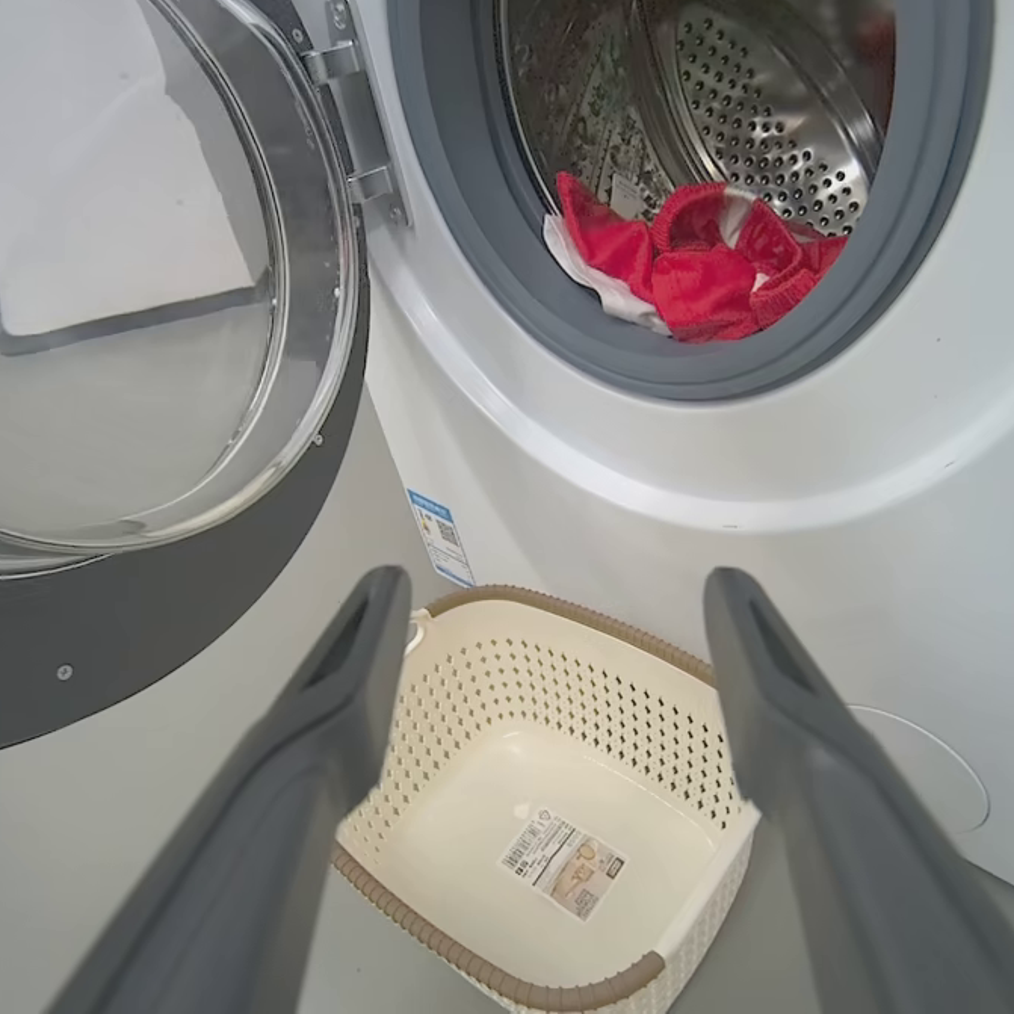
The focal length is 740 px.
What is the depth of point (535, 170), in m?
0.501
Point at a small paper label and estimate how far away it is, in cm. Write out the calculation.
Pixel: (564, 860)
Opposite edges: (522, 833), (607, 891)
Size in pixels = √((607 - 522)² + (891 - 833)²) = 103 px
Real size ≈ 7.0 cm
Distance from the camera = focal length × real size / size in pixels = 740 × 7.0 / 103 = 50.3 cm
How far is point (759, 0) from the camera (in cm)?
57.1
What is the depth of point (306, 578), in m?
0.796
